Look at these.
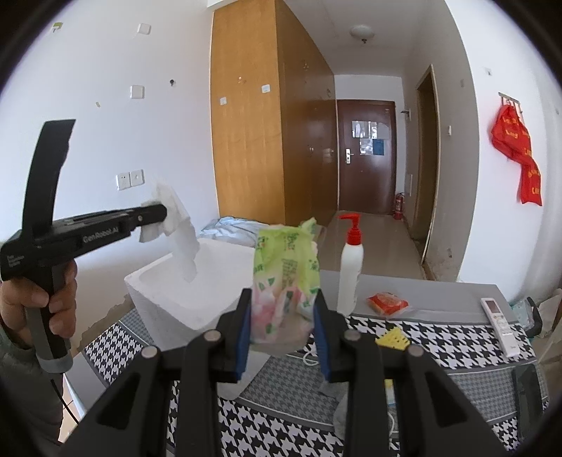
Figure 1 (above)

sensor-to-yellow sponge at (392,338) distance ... 255 mm
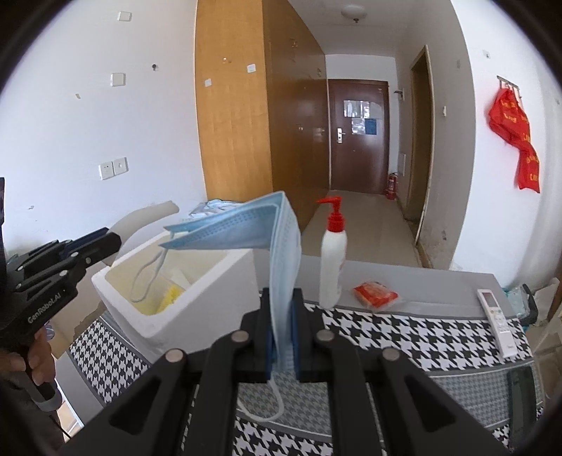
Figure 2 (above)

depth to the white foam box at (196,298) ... 191 mm
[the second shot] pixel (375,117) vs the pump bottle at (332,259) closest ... The pump bottle at (332,259)
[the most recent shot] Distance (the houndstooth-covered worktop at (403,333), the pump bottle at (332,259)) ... 185 mm
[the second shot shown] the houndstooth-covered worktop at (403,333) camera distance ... 299 mm
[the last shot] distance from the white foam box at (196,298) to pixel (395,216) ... 2932 mm
